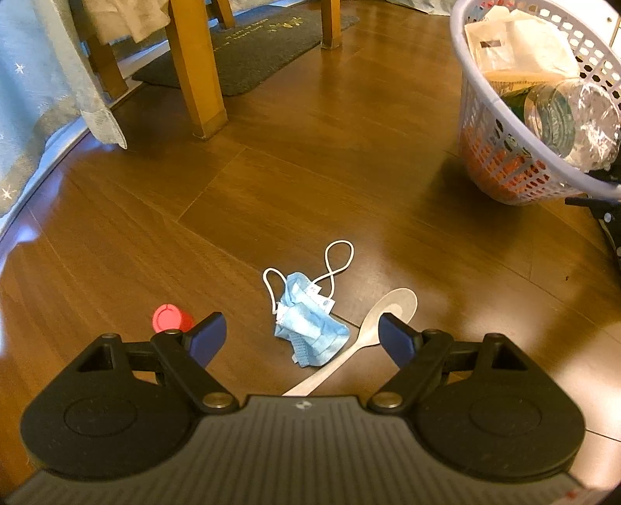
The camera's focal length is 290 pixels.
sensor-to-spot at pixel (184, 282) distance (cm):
29.8
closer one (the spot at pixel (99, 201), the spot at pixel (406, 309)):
spot at pixel (406, 309)
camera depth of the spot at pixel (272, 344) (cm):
26.4
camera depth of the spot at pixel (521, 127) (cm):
14.3
